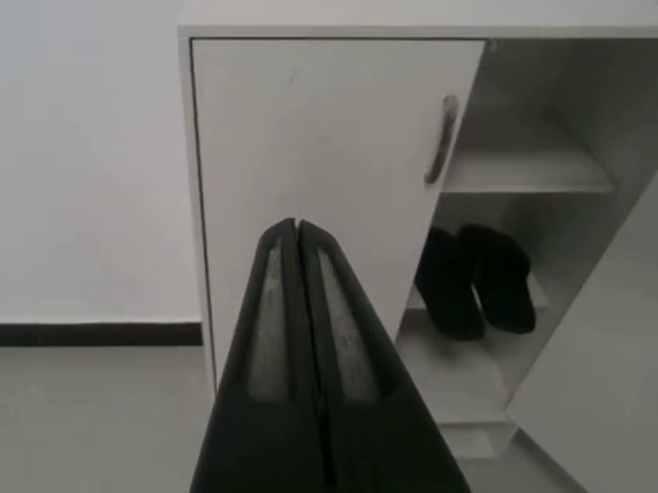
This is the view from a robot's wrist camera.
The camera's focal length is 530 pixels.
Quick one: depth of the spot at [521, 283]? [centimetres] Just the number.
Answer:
73.1
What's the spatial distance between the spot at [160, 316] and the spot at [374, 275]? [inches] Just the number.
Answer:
19.9
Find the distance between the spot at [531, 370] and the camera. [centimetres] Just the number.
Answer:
73.5
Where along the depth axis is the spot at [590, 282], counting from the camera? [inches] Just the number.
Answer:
24.7
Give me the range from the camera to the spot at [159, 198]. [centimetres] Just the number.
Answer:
74.8
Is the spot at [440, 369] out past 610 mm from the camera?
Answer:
Yes
